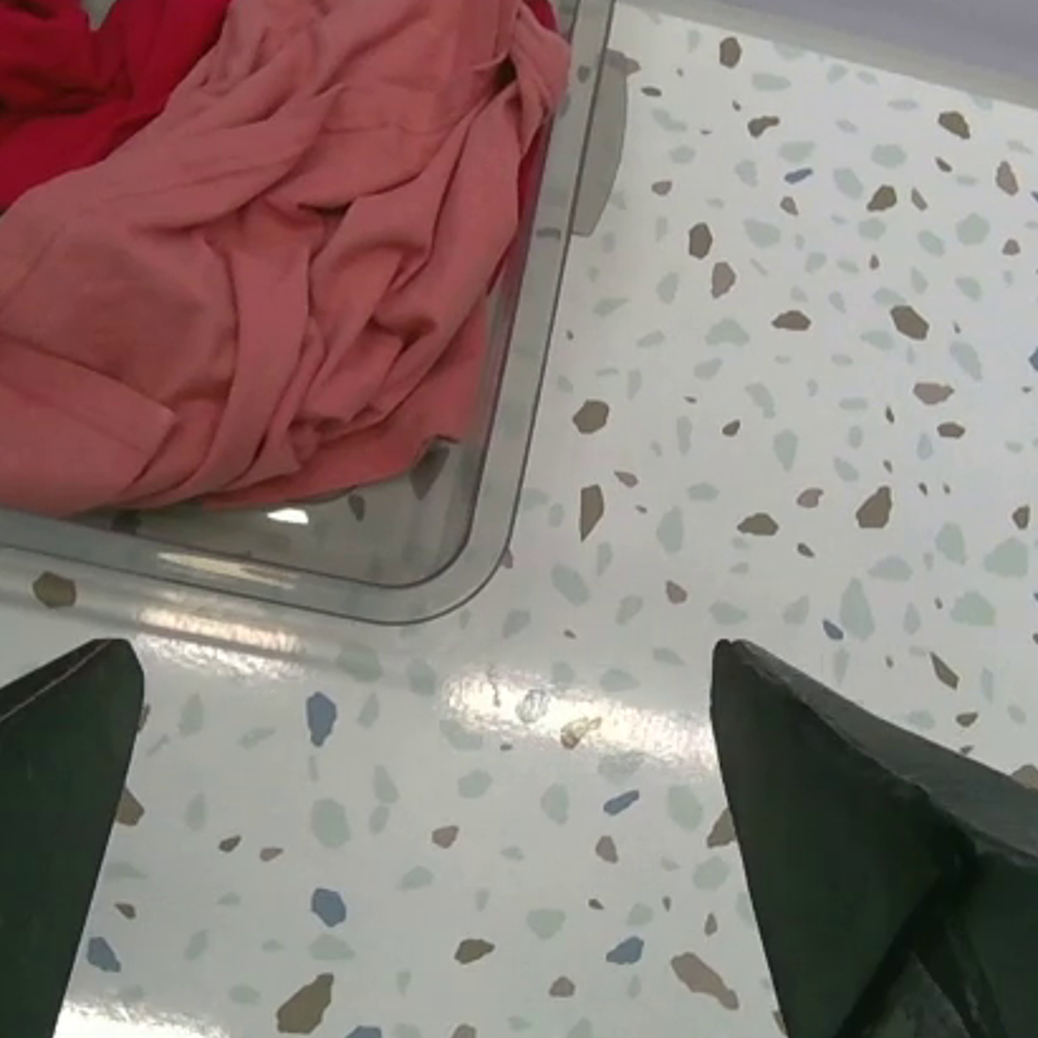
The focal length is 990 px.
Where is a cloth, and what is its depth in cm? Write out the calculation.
Position in the image: (226, 311)
Edge pixels: (51, 512), (536, 18)
Apparent size = sqrt((536 - 51)^2 + (512 - 18)^2) = 692 px
Actual size: about 27.0 cm
Distance from the camera = focal length * actual size / apparent size = 990 * 27.0 / 692 = 38.6 cm
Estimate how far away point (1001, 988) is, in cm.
7.0
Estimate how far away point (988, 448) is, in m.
0.477
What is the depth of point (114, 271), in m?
0.361
